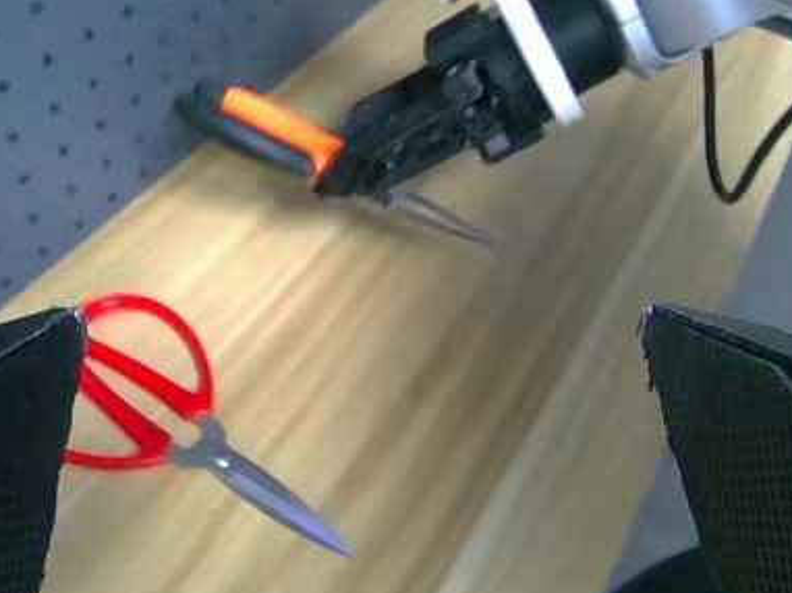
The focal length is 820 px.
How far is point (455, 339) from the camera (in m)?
0.378
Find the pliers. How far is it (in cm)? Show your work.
Pixel: (251, 123)
Endpoints: (194, 91), (473, 242)
Apparent size = √((473 - 194)² + (242 - 91)²) = 317 px
True size ≈ 16.3 cm
Depth = focal length · true size / apparent size = 820 · 16.3 / 317 = 42.2 cm
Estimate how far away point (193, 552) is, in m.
0.300
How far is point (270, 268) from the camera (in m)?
0.396
